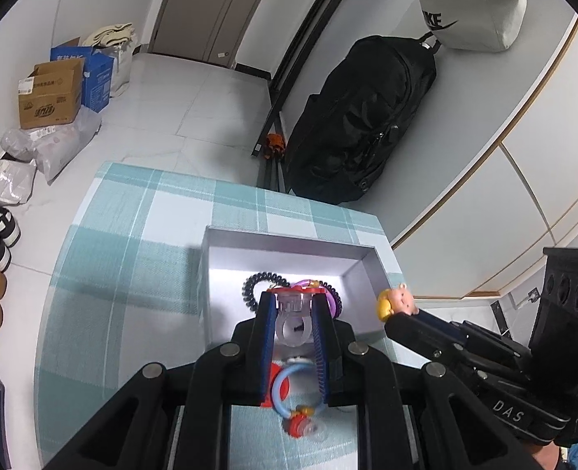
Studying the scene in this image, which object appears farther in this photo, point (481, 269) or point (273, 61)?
point (273, 61)

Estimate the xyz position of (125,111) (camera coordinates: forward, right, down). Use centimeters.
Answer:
(99.2, -84.0, -64.1)

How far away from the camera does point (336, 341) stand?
0.081 meters

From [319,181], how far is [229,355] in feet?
1.682

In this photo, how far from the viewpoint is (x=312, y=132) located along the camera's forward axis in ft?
1.806

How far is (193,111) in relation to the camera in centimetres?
122.6

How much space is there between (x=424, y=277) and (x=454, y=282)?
239 millimetres

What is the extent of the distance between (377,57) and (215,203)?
0.413 meters

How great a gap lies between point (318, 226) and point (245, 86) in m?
1.900

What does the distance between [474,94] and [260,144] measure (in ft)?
3.004

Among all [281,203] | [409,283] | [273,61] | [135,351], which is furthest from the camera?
[273,61]

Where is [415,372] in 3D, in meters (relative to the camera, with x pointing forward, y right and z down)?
(0.067, 0.041, 0.045)

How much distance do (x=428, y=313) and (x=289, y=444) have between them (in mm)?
154

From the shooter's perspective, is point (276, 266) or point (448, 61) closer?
point (276, 266)

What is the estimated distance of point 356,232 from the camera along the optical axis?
383 mm

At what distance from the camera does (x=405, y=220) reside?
475 mm

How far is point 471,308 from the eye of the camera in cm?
120.1

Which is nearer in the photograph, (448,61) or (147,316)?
(147,316)

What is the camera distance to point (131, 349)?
159mm

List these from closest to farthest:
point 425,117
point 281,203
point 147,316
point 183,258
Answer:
point 147,316
point 183,258
point 281,203
point 425,117

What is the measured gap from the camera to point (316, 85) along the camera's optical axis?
968 millimetres

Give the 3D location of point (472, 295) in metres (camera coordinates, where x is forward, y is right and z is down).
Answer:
(1.050, 0.962, 0.314)

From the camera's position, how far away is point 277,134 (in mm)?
1221
